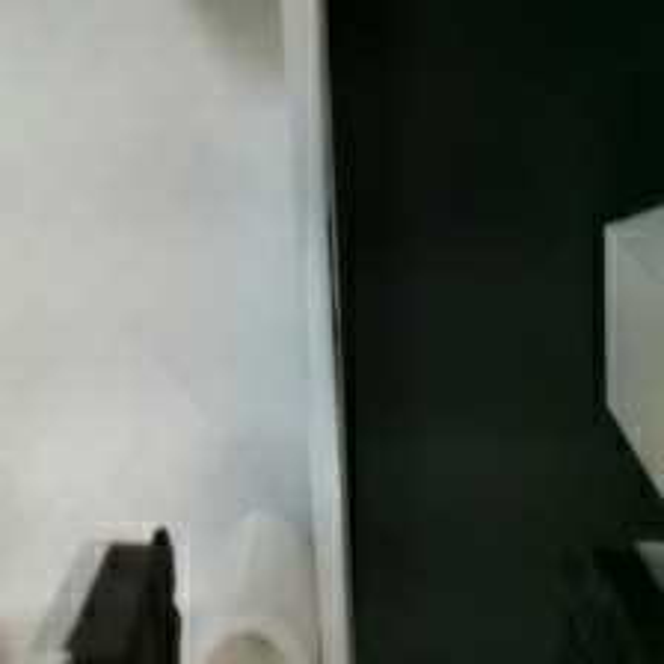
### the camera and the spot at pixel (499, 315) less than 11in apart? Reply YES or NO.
YES

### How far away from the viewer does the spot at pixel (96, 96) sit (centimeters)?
About 11.7cm from the camera.

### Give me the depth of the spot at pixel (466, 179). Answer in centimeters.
The depth is 11.8cm.

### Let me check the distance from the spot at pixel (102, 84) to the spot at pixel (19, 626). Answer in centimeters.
Roughly 10.9cm in a straight line.

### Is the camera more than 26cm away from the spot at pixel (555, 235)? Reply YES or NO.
NO

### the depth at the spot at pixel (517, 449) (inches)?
Roughly 5.3in.

